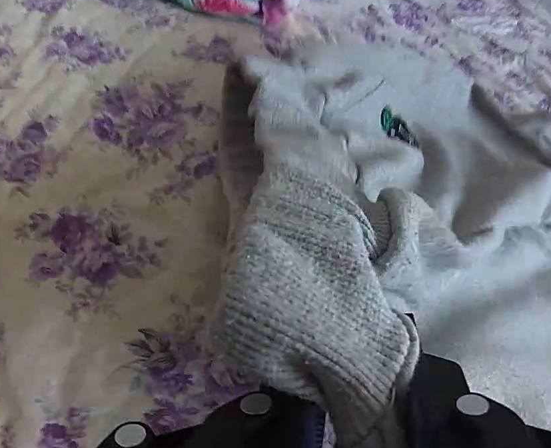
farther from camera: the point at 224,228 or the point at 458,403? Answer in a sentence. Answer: The point at 224,228 sits farther back.
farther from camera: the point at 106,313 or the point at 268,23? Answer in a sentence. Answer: The point at 268,23 sits farther back.
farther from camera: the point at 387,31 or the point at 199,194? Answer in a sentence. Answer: The point at 387,31 sits farther back.
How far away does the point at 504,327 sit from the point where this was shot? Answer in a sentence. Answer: It's 217 mm away.
